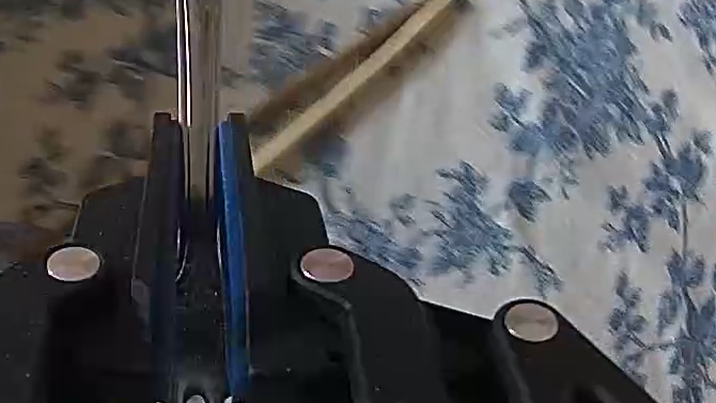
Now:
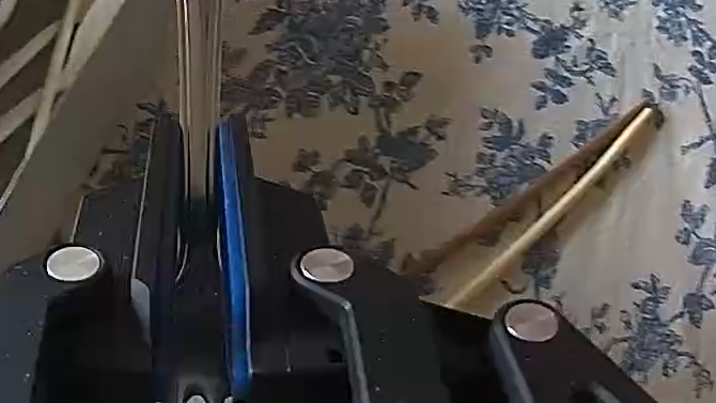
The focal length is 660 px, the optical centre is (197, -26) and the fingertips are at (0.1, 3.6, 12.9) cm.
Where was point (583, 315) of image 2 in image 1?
[381, 205]
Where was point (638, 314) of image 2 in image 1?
[450, 205]
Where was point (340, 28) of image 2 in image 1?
out of view
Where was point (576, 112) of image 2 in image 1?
[362, 1]
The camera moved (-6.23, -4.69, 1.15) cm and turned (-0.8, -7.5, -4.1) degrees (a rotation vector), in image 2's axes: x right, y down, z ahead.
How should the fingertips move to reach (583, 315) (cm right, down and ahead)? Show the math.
Match in image 1: (381, 205)
Lens distortion: too large to triangulate
Depth by eye ≈ 19.8 cm
Right of the camera ≈ 15.0 cm
Down from the camera ≈ 13.2 cm
Offset = (right, down, depth) - fingertips = (15.0, 13.2, 19.8) - (0.1, 3.6, 12.9) = (14.9, 9.6, 6.9) cm
Between the fingers? no
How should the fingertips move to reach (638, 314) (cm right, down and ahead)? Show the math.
Match in image 1: (450, 205)
Lens distortion: too large to triangulate
Depth by eye ≈ 19.2 cm
Right of the camera ≈ 17.5 cm
Down from the camera ≈ 13.5 cm
Offset = (right, down, depth) - fingertips = (17.5, 13.5, 19.2) - (0.1, 3.6, 12.9) = (17.4, 9.9, 6.3) cm
Between the fingers? no
